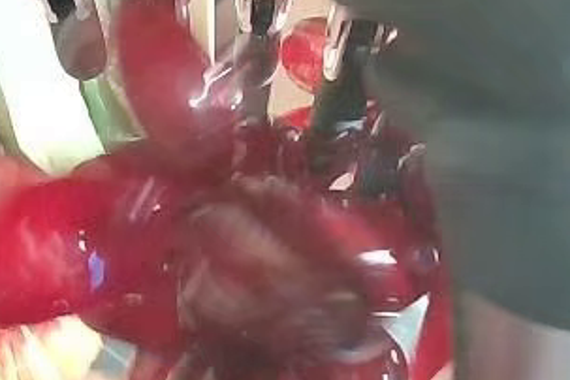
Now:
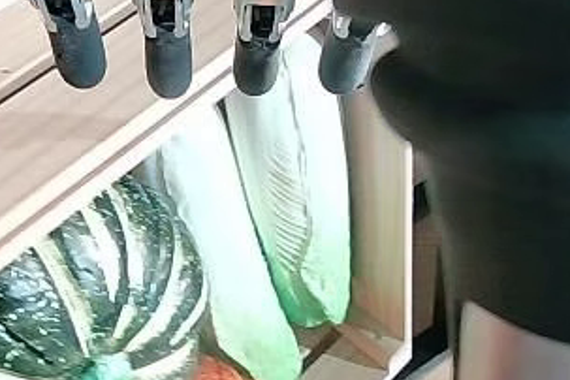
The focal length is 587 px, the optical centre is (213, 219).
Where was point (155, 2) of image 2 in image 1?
on the gripper
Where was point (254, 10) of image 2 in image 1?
on the gripper
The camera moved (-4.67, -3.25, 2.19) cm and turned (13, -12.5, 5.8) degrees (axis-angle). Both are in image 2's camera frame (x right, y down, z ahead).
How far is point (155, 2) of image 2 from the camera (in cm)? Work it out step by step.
In image 1: it moves with the camera, so can't triangulate
Depth ≈ 14.2 cm
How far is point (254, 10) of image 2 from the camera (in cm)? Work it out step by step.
In image 1: it moves with the camera, so can't triangulate
Depth ≈ 14.7 cm
